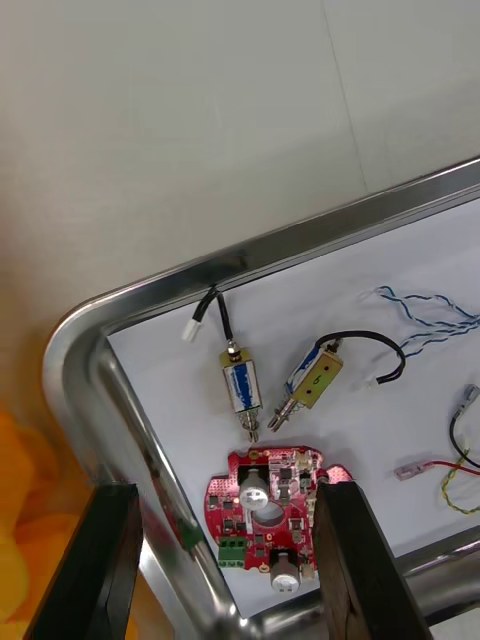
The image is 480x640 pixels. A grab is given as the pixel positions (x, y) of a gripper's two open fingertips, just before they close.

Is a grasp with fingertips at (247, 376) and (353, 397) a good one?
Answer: No

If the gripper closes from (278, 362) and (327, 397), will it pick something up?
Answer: Yes

